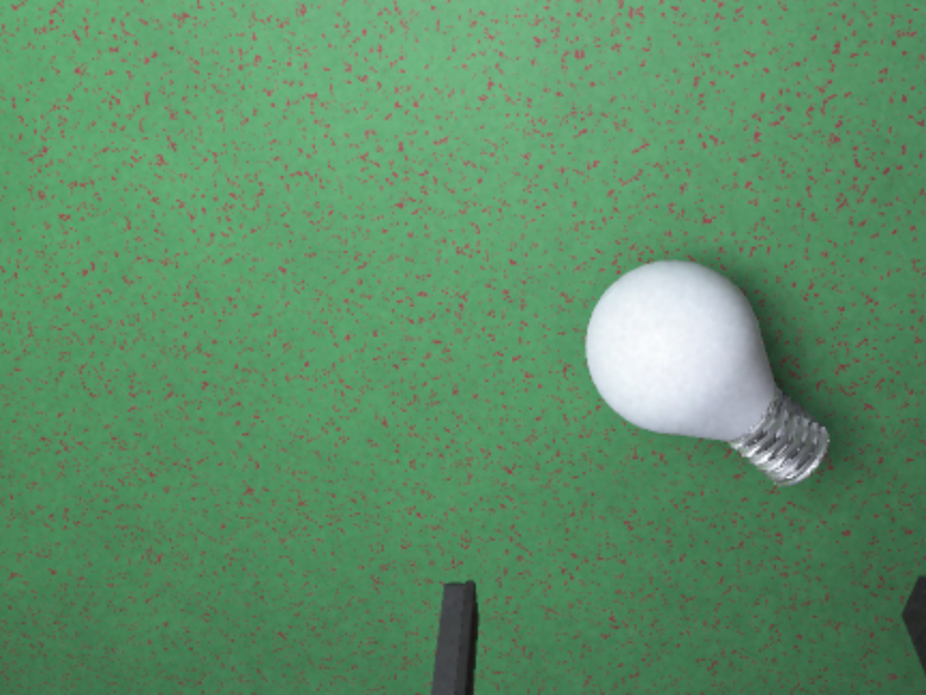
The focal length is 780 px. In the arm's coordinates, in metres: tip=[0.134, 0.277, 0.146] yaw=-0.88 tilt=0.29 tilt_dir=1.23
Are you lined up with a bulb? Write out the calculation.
Bulb: at (697, 367)
Spot straight below the gripper: (686, 321)
Offset right in the image ≈ 0.003 m
Offset up in the image ≈ -0.012 m
Image right, in the arm's axes = (cos(yaw), sin(yaw)) = (cos(-0.88), sin(-0.88)) = (0.637, -0.771)
Image up, in the arm's axes = (-sin(yaw), cos(yaw)) = (0.771, 0.637)
Move = offset right · image right + offset up · image up = 0.003 · (0.637, -0.771) + (-0.012) · (0.771, 0.637) = (-0.007, -0.010) m
New position = tip + move = (0.134, 0.277) + (-0.007, -0.010) = (0.127, 0.267) m
Distance to move = √((-0.007)² + (-0.010)²) = 0.012 m
Lined up (within 0.02 m)? 0.012 < 0.02, so yes
